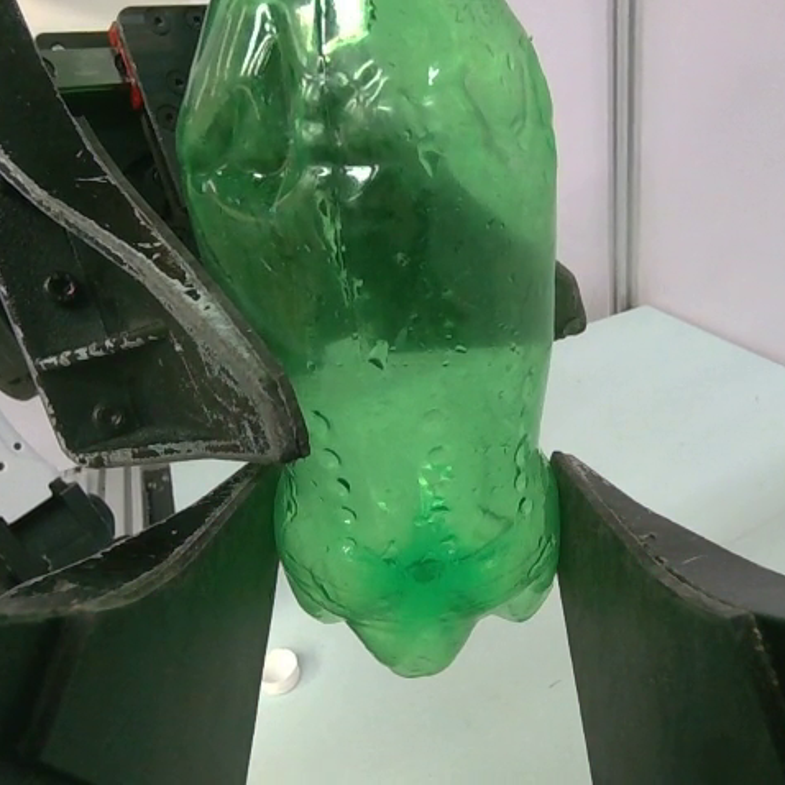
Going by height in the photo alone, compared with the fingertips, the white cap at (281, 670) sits lower.
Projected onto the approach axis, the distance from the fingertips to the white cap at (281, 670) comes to 6 cm.
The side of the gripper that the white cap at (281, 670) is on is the left.
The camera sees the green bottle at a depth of 8 cm.
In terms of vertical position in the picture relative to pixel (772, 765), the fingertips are further up.
